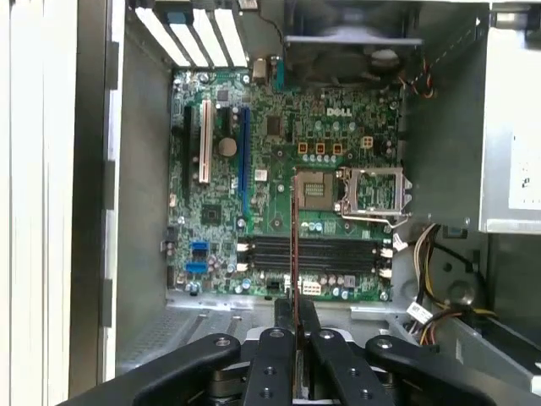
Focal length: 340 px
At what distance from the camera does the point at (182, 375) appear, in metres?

0.090 m

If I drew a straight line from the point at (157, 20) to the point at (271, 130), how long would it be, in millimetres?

148 mm

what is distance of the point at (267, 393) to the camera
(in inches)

3.1 in

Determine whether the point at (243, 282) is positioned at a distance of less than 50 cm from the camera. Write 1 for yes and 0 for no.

1

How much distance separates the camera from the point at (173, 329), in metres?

0.318 m

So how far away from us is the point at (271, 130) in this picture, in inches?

14.2 in

